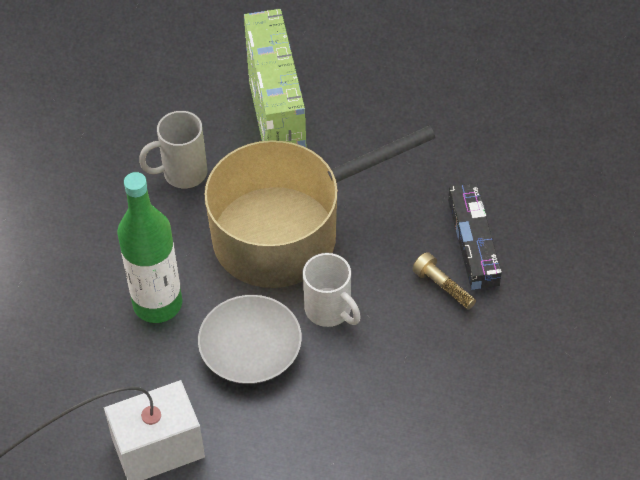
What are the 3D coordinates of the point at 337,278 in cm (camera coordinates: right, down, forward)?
(2.6, 5.8, 233.0)

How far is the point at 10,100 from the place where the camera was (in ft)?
8.509

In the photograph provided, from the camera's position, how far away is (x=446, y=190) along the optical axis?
8.097ft

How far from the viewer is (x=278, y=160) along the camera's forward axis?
241.8 centimetres

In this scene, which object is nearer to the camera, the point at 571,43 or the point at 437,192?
the point at 437,192

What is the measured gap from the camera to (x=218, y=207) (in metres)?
2.421

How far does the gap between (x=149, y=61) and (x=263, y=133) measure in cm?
29.5

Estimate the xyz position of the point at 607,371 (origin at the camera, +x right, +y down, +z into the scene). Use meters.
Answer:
(0.423, 0.193, 2.269)

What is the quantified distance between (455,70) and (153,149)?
0.529 metres

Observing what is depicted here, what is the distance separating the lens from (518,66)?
2619 millimetres

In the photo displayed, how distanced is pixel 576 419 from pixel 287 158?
1.969 ft

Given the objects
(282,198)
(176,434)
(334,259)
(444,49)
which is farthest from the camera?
(444,49)

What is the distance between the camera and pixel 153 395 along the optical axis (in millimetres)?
2148

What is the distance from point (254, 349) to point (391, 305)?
0.220 meters

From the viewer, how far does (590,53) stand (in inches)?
103.68

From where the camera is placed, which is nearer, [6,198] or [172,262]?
[172,262]

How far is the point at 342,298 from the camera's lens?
2274 millimetres
